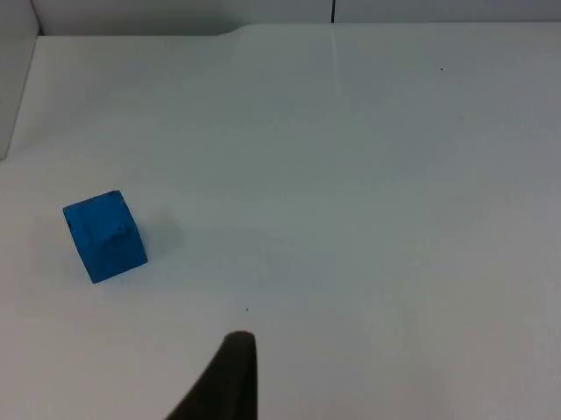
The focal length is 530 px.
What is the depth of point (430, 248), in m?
0.485
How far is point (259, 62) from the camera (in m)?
0.672
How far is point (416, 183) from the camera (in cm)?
53.7
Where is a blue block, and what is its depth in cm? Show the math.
Location: (102, 225)
Opposite edges: (91, 198), (120, 272)
Apparent span = sqrt((120 - 91)**2 + (272 - 198)**2) = 79 px
True span ~ 6.8 cm
Depth = focal length * true span / apparent span = 530 * 6.8 / 79 = 45.6 cm
